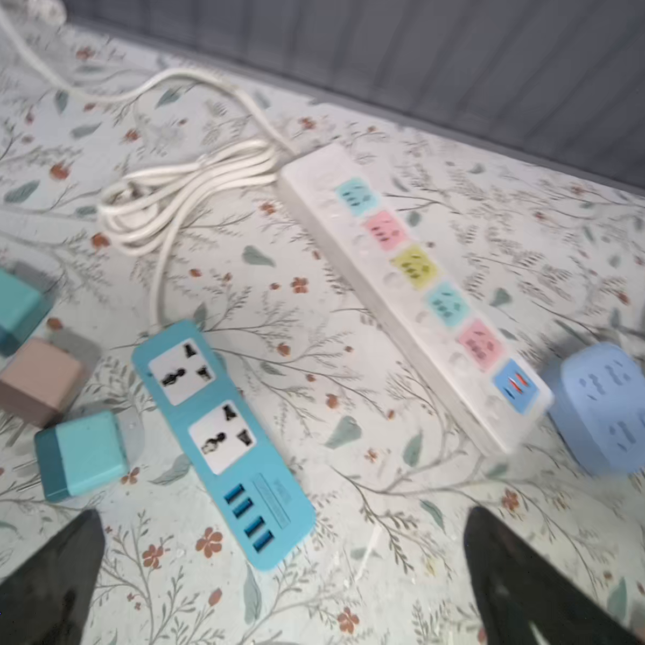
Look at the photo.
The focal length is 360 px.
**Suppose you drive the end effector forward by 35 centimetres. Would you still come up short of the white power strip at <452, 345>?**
no

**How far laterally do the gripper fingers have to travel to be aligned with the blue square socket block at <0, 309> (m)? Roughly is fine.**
Approximately 0.18 metres left.

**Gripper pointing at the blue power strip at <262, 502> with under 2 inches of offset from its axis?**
no

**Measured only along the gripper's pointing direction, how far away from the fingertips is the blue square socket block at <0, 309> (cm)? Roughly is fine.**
Still 16 centimetres.

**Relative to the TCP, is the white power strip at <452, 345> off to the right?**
yes

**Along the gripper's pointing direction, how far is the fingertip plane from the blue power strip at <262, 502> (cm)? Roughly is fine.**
10 centimetres in the pointing direction.

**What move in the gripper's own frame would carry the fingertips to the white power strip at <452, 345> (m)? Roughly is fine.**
The gripper should go 0.15 metres right, 0.07 metres down and 0.20 metres forward.

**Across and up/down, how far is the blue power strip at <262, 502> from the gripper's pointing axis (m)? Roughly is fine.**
The alignment correction needed for the blue power strip at <262, 502> in gripper coordinates is 0.01 metres left and 0.11 metres down.

